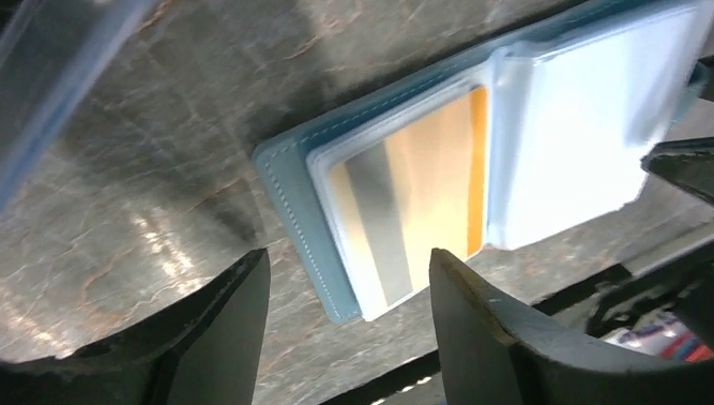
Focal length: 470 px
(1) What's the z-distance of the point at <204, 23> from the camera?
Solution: roughly 10.0 centimeters
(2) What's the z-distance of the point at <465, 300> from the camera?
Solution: roughly 10.4 centimeters
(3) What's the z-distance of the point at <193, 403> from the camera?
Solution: roughly 7.8 centimeters
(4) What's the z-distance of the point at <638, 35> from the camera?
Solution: roughly 13.9 centimeters
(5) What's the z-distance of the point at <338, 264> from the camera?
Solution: roughly 16.4 centimeters
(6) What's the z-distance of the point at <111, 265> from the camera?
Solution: roughly 13.4 centimeters
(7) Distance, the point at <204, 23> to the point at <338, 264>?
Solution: roughly 9.2 centimeters
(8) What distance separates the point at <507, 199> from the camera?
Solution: roughly 17.2 centimeters
